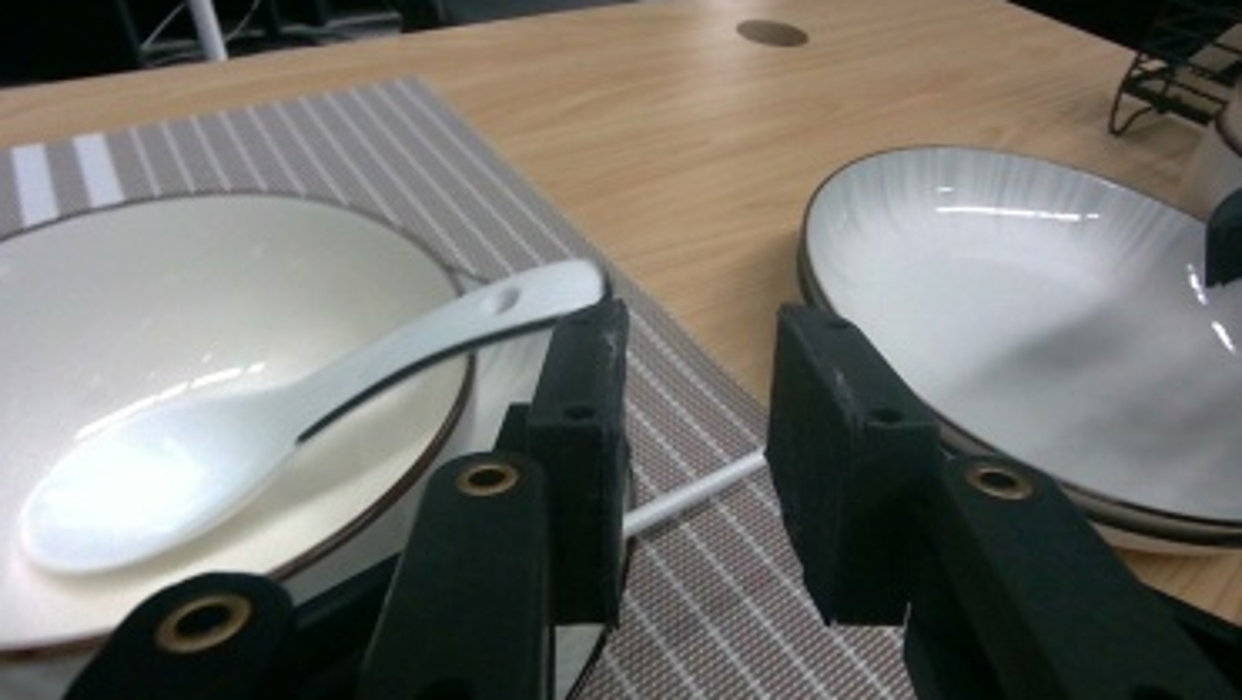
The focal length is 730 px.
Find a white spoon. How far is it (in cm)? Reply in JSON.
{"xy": [272, 427], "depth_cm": 15.5}
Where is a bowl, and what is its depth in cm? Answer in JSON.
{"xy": [175, 380], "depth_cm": 17.4}
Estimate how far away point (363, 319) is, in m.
0.177
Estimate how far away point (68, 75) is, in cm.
140.1
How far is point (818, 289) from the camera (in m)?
0.218
